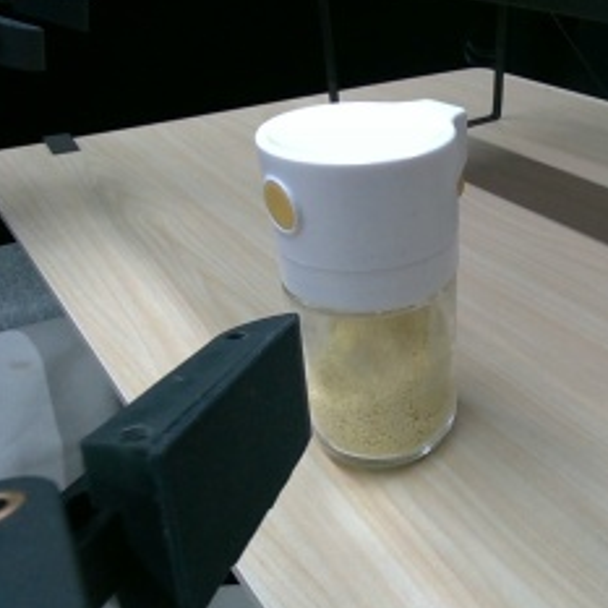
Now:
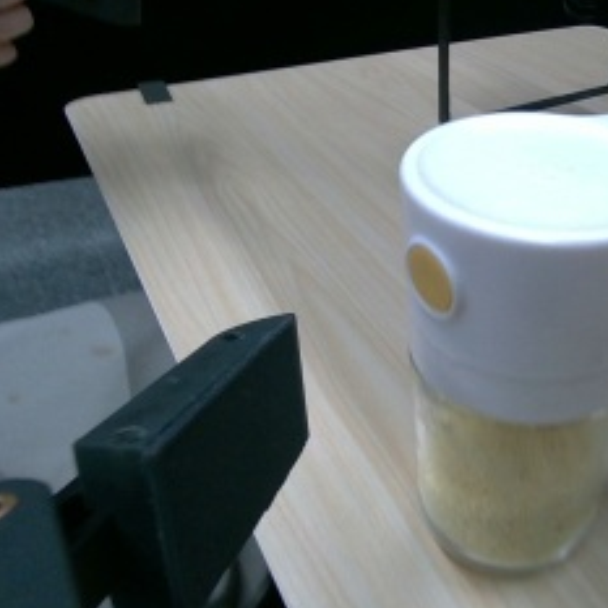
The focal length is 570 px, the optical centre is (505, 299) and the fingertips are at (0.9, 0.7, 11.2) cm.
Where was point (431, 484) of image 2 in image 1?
[314, 394]
